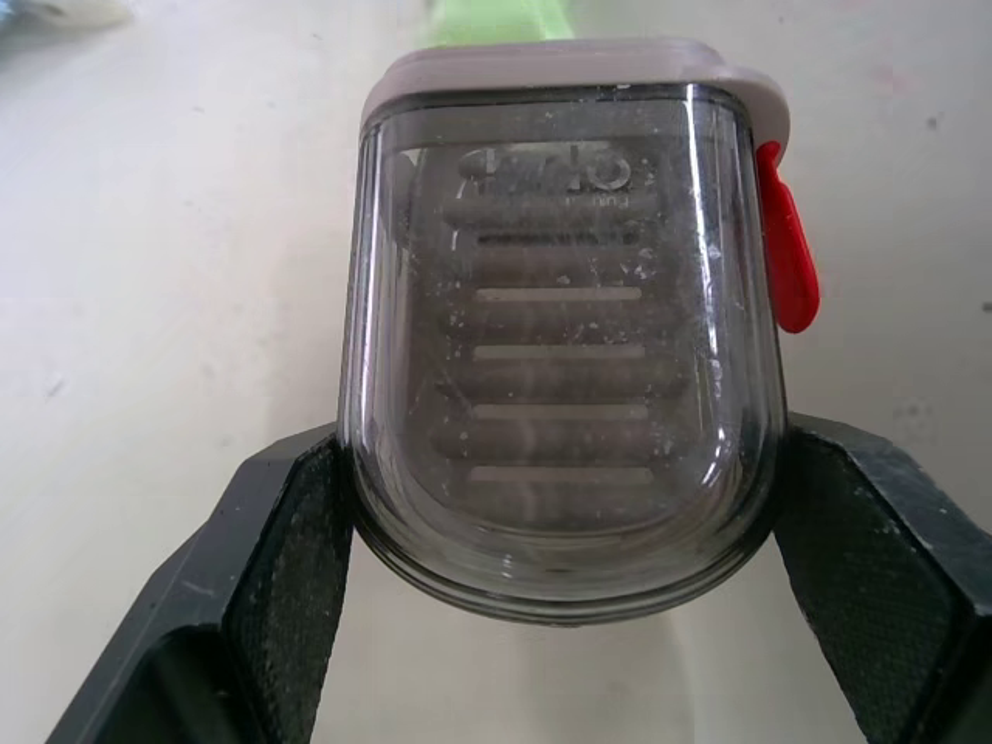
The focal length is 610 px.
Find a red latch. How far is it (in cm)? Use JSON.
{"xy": [791, 262], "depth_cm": 10.6}
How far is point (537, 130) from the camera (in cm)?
9.7
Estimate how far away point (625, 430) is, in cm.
8.6
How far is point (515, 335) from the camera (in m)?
0.091
